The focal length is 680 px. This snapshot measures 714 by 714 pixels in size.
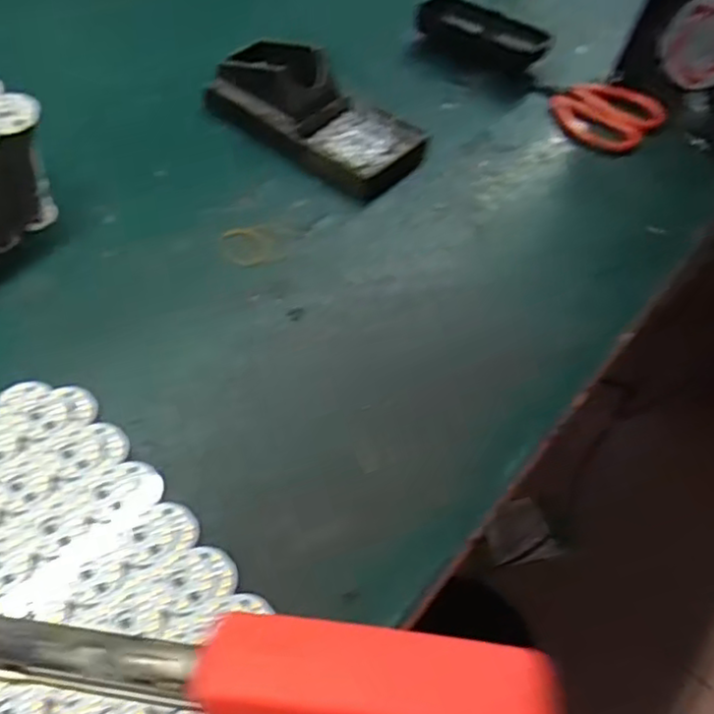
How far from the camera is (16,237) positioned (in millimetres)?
431

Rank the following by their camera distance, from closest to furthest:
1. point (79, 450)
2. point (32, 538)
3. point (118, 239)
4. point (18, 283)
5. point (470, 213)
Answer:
1. point (32, 538)
2. point (79, 450)
3. point (18, 283)
4. point (118, 239)
5. point (470, 213)

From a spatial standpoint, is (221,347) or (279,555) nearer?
(279,555)

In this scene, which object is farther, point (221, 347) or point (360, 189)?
point (360, 189)

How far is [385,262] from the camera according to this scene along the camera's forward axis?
0.48 meters

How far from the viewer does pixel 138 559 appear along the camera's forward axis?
303mm

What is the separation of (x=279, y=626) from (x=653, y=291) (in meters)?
0.42

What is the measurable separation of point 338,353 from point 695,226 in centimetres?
27.6

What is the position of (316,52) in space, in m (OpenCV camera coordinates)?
(-0.035, -0.219, 0.546)

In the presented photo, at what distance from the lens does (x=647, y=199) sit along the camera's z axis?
1.796ft

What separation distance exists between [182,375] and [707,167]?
17.49 inches

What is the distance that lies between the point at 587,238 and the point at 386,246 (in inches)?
5.39

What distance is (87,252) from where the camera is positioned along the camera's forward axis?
0.43 m

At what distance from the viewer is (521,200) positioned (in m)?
0.52

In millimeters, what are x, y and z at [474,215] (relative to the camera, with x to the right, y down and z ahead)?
(76, -93, 509)

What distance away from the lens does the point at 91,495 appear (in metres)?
0.32

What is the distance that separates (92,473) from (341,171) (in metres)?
0.30

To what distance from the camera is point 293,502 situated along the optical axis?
34.9 centimetres

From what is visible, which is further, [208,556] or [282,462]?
[282,462]

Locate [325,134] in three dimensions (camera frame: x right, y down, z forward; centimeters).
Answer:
(-2.9, -16.6, 55.8)

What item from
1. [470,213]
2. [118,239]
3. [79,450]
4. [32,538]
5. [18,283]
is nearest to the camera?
[32,538]

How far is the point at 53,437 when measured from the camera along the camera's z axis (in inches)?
13.24

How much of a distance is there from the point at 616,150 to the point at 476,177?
0.431 feet
